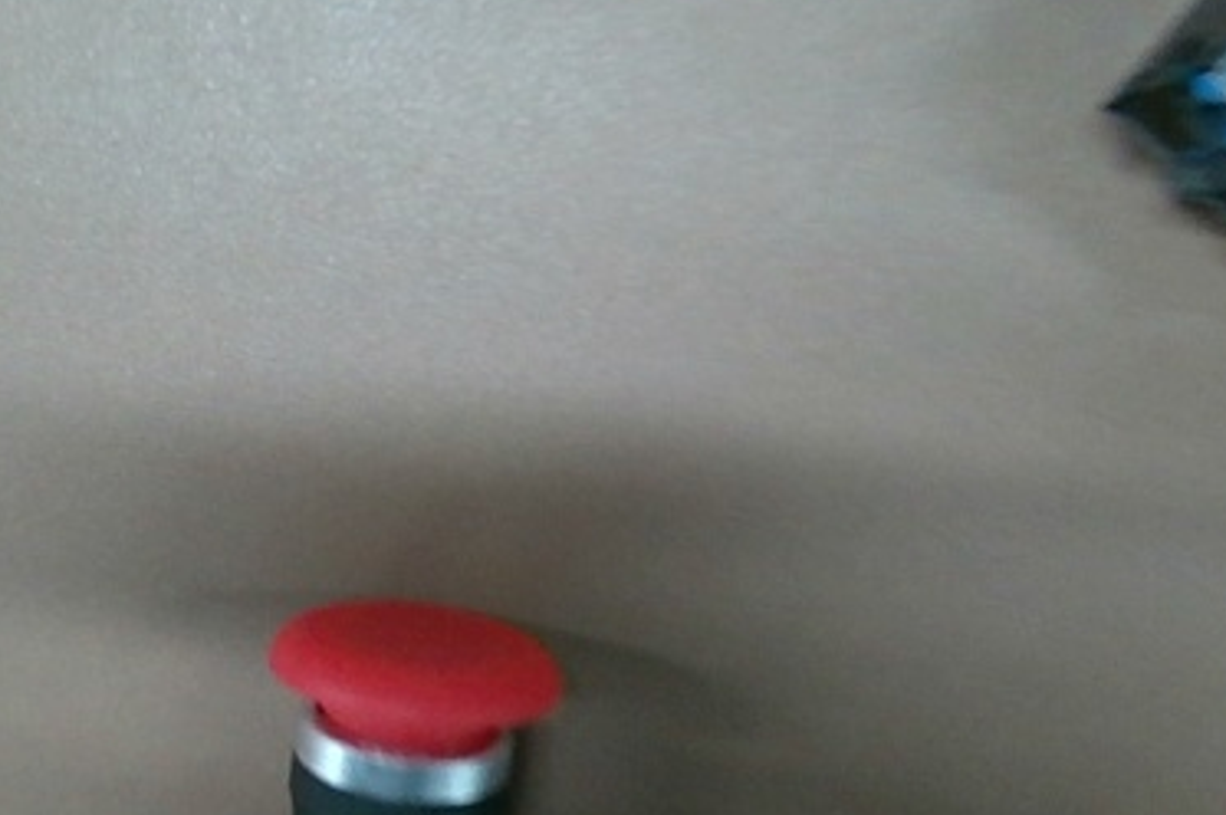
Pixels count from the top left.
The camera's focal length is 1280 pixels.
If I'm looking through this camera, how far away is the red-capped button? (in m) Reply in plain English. The range from the camera to the red-capped button is 0.167 m.
